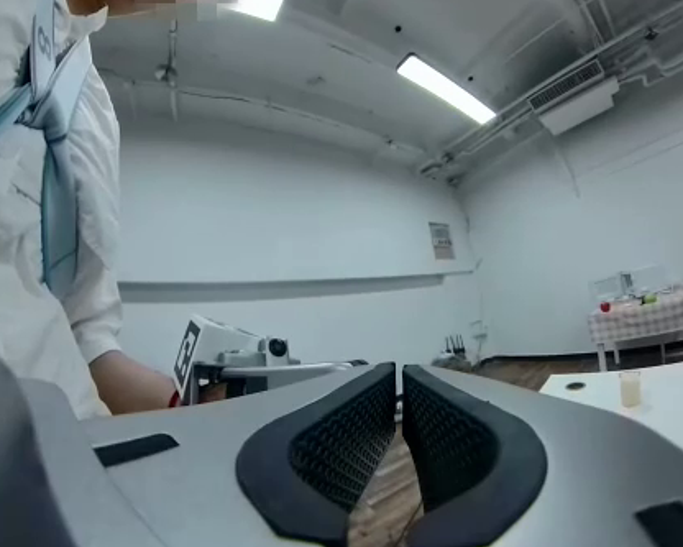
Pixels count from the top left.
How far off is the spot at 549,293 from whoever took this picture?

242.4 cm.

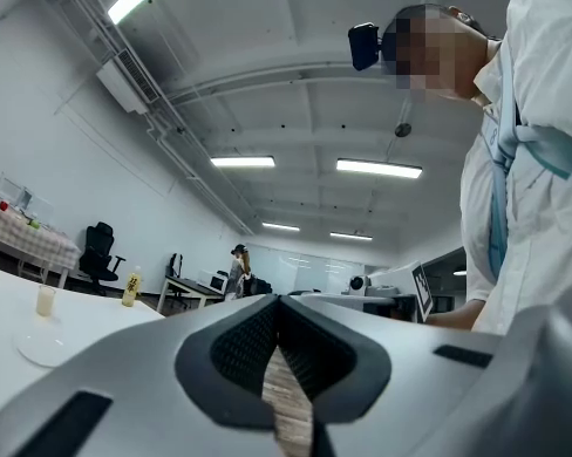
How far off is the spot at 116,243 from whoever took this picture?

236.8 cm.

